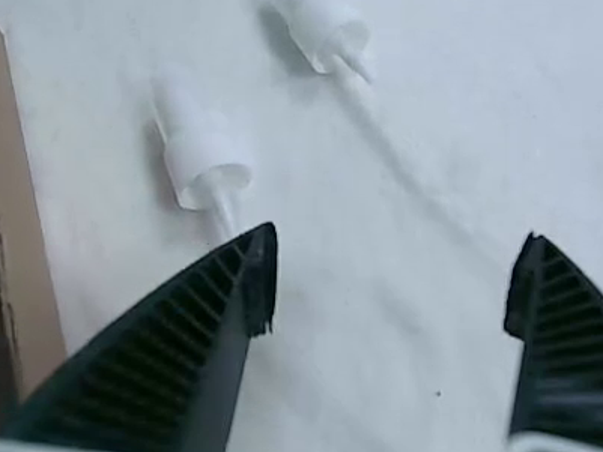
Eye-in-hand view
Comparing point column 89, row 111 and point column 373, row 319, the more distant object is point column 89, row 111.
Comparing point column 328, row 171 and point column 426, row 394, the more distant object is point column 328, row 171.
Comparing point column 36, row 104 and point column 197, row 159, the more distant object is point column 36, row 104.
